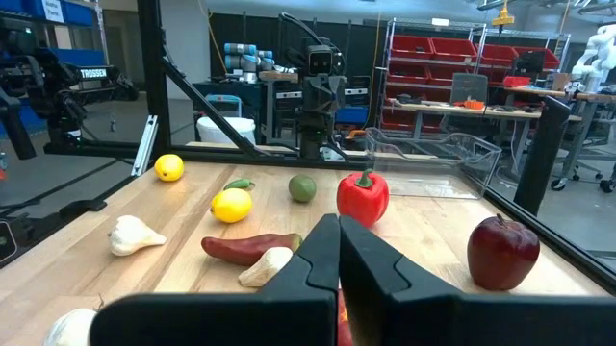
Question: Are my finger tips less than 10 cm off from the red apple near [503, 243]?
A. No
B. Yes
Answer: A. No

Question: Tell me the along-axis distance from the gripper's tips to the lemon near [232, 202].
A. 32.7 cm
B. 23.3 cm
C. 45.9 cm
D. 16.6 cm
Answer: A. 32.7 cm

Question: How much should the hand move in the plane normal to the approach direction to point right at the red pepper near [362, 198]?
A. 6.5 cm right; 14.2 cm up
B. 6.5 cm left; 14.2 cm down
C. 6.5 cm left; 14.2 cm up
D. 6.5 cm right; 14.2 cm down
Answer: D. 6.5 cm right; 14.2 cm down

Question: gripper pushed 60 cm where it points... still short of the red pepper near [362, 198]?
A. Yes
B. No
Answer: B. No

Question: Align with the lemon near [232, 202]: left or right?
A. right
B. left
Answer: B. left

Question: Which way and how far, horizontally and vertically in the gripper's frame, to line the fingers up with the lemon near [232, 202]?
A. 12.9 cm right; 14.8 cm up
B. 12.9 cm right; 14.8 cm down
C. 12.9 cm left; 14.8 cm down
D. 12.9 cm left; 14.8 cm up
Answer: C. 12.9 cm left; 14.8 cm down

